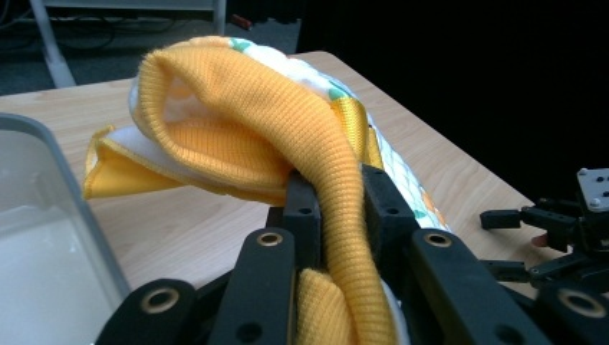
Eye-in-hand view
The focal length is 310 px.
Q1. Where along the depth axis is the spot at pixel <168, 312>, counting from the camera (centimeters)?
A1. Approx. 5.4 centimeters.

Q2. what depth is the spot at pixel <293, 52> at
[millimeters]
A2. Approx. 2010 millimeters.

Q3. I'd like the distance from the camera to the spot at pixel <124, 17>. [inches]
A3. Approx. 65.9 inches.

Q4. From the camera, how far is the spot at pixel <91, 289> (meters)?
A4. Approx. 0.223 meters.

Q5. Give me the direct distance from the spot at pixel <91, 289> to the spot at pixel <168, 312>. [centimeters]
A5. Approx. 22.1 centimeters.

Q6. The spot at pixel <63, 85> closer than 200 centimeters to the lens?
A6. Yes.

